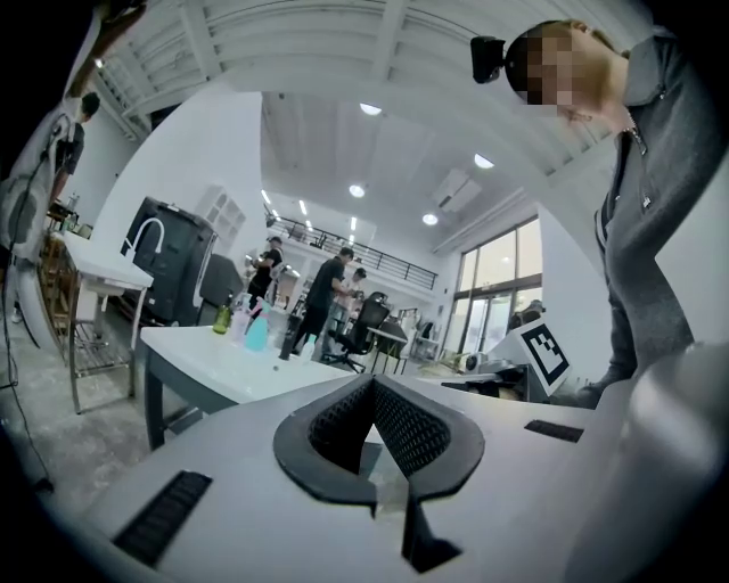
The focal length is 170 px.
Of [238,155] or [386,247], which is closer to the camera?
[238,155]

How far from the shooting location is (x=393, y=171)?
16.825 feet

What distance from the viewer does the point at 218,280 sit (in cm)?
114.1

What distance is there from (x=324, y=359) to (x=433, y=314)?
5076mm

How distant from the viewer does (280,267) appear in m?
2.636

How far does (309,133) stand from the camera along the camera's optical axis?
14.464 feet

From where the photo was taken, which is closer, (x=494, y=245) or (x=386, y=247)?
(x=494, y=245)

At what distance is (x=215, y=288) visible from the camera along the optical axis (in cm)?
114.3

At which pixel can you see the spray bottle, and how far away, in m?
[259,334], 0.581 m

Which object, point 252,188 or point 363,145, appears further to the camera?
point 363,145

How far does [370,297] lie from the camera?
2.121 metres

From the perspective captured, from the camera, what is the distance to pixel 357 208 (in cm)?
684.6

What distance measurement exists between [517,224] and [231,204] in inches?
265.40

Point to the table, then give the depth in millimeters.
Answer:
(216, 358), 367 millimeters

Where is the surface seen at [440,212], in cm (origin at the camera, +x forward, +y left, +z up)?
(591.8, -264.4, 289.2)

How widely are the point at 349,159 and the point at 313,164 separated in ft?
4.934

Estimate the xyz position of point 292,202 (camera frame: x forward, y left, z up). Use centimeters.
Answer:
(706.0, 359.4, 401.6)

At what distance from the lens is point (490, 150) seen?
3035mm

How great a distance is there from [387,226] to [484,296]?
15.441 feet
